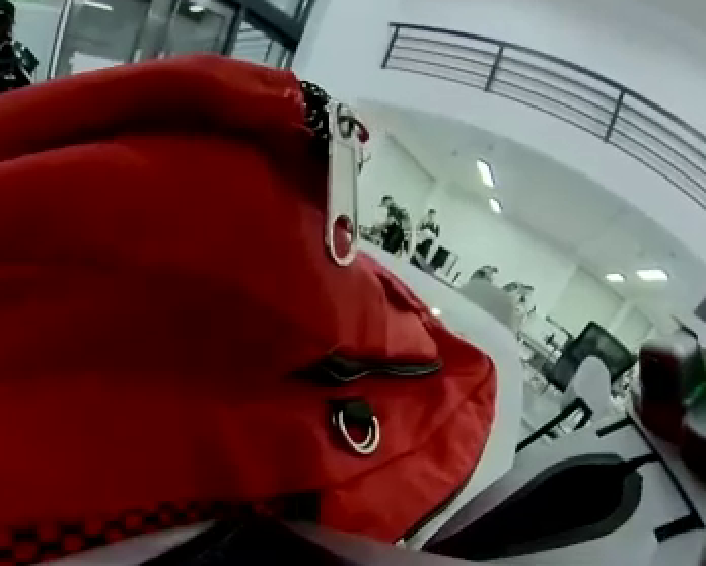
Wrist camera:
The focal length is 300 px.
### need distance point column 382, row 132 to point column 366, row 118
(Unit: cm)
Roughly 55.3 centimetres

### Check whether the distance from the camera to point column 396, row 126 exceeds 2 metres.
Yes

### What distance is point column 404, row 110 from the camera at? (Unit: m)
Roughly 4.495 metres

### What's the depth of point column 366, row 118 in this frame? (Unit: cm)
Roughly 502.5 centimetres

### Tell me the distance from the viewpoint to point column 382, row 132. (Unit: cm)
Roughly 550.4 centimetres

